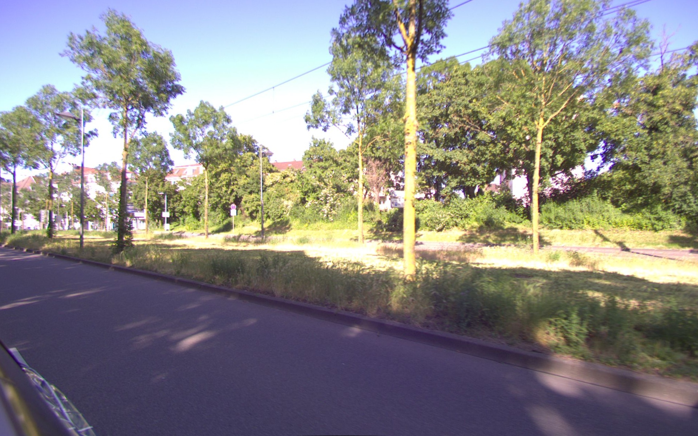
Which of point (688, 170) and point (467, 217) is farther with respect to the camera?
point (467, 217)

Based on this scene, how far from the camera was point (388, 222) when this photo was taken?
30.2 metres

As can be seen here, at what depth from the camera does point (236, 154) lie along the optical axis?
29.9 metres

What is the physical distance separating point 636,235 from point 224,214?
150 ft

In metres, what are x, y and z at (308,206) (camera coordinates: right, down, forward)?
(-3.50, -1.04, 36.34)

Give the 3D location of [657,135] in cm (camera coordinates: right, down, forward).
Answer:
(1895, -476, 2192)

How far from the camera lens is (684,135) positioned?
65.2 ft

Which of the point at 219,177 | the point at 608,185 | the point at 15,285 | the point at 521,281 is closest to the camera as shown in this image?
the point at 521,281

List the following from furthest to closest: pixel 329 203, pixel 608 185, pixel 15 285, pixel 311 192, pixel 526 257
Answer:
pixel 311 192 → pixel 329 203 → pixel 608 185 → pixel 526 257 → pixel 15 285

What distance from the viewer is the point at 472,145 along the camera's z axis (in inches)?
1169

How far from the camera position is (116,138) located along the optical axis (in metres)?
16.5

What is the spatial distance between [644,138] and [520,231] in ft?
26.2

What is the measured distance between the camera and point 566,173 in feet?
71.8

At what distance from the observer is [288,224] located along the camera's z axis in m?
39.4

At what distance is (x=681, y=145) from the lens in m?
21.2

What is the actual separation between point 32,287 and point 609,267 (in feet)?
49.5

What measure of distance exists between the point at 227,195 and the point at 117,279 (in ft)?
151

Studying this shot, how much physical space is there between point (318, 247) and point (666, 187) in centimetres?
1797

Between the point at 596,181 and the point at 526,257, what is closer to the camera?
the point at 526,257

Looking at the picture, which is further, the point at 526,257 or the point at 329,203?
the point at 329,203

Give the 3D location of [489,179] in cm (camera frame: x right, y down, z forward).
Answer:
(1140, -283, 2827)

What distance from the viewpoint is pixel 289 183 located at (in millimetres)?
45473

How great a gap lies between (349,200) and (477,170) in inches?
517
